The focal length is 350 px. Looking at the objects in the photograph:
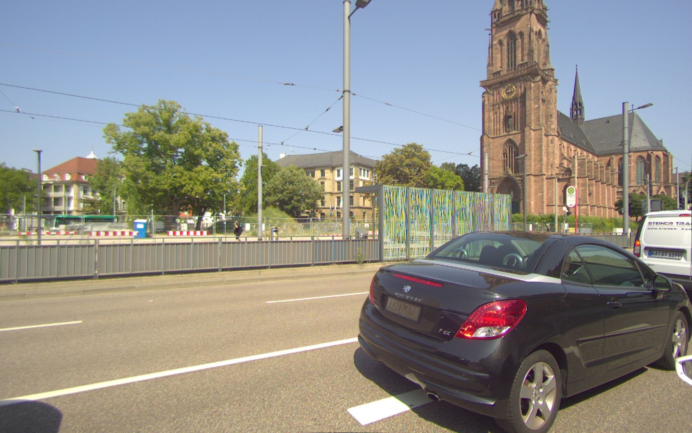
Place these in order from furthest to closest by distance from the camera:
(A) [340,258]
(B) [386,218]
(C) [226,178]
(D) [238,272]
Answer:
(C) [226,178], (B) [386,218], (A) [340,258], (D) [238,272]

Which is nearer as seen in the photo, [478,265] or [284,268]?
[478,265]

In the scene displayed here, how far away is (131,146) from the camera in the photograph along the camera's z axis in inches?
2099

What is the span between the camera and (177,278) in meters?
9.17

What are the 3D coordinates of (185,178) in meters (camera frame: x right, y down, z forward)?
(-25.11, -6.00, 54.44)

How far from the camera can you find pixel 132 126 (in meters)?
53.7

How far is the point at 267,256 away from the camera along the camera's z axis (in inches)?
419

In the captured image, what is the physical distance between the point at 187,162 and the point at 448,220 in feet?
175

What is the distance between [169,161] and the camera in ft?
181

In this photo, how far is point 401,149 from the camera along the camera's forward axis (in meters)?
78.5

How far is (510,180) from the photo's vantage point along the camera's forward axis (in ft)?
254

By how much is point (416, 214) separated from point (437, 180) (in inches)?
2430

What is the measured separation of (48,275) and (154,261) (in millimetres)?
2210

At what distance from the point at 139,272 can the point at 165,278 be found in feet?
2.59

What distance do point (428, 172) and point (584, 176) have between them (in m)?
37.5

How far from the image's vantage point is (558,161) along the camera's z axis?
7887 centimetres

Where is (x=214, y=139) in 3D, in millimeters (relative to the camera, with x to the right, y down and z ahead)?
(-24313, -13833, 64319)

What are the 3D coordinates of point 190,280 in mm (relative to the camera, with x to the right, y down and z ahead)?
(-4033, 1515, 9050)

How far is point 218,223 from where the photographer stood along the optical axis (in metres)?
73.6

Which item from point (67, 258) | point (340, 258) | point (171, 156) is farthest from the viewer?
point (171, 156)

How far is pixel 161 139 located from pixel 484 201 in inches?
2085

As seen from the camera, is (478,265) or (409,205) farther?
(409,205)

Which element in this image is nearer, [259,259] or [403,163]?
[259,259]
